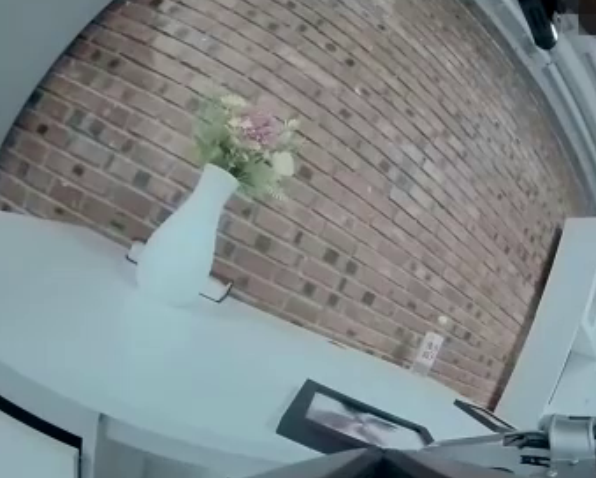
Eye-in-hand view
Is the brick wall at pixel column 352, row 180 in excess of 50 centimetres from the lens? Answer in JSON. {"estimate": true}
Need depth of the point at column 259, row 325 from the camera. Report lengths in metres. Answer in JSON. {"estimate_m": 0.542}
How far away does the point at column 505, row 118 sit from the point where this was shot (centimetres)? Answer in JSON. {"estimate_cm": 104.2}
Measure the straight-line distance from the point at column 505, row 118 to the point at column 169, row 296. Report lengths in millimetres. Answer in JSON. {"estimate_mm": 1498}
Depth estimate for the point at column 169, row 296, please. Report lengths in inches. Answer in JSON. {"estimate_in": 15.0}
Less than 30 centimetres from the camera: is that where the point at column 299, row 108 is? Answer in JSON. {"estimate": false}
